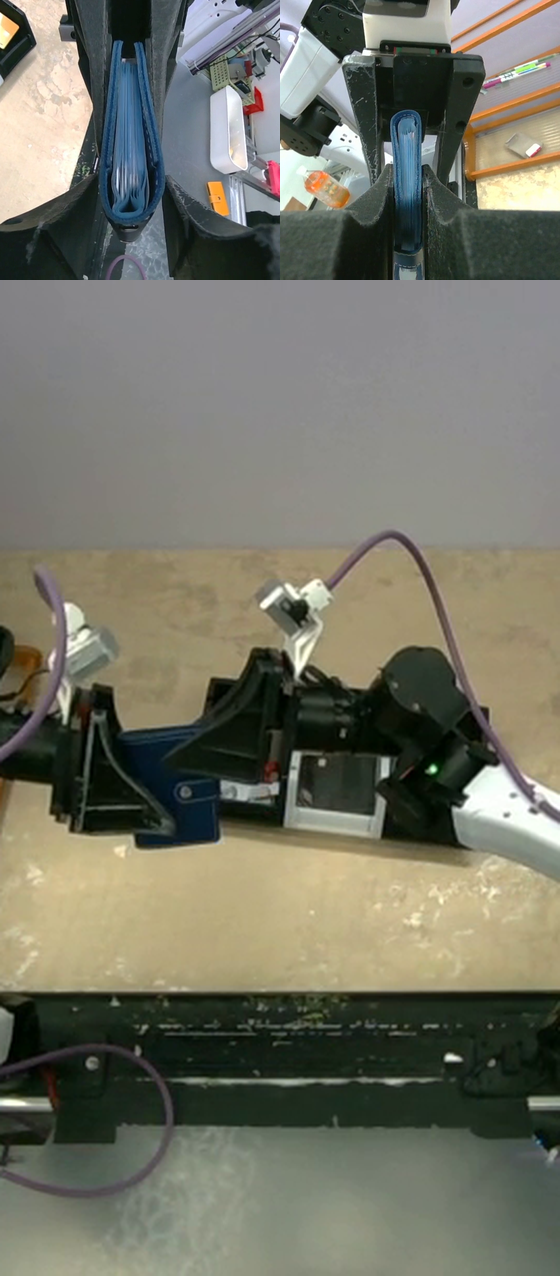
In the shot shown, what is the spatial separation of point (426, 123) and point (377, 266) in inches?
4.96

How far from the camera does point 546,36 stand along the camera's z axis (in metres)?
0.50

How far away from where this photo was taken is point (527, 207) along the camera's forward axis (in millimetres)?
466

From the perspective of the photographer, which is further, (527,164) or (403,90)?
(527,164)

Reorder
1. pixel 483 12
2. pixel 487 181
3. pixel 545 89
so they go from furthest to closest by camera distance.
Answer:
pixel 487 181 > pixel 483 12 > pixel 545 89

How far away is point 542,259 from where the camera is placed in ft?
0.10

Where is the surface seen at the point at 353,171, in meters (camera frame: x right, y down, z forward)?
(-0.300, 0.142, 1.014)

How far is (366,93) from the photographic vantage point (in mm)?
150

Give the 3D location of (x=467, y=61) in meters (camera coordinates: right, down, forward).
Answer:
(0.030, -0.050, 0.148)

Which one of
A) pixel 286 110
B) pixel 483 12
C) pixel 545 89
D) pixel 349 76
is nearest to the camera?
pixel 349 76

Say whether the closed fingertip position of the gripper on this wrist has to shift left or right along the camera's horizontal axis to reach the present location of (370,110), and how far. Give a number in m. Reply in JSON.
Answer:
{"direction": "left", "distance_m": 0.027}

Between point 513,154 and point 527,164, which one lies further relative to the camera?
point 513,154

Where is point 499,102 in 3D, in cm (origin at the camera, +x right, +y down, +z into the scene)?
(19.0, -9.0, 55.7)

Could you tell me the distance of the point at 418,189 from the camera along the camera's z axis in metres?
0.12

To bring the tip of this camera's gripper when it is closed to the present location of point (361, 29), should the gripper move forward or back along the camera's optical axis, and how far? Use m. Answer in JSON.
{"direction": "forward", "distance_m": 0.067}

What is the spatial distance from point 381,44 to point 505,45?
0.46 metres

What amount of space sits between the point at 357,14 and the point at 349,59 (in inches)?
3.82

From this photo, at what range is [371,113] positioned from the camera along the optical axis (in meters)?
0.16

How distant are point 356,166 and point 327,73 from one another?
0.643 ft

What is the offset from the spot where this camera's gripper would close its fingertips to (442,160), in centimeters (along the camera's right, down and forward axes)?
(2.4, -0.2, 2.5)

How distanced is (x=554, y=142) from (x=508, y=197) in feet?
0.55

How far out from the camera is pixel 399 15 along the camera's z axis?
13.7 cm

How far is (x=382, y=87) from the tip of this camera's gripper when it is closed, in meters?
0.06

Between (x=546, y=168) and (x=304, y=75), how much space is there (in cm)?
49.3

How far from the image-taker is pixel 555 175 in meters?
0.48

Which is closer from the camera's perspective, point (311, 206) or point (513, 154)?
point (513, 154)

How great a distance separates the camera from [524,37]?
20.02 inches
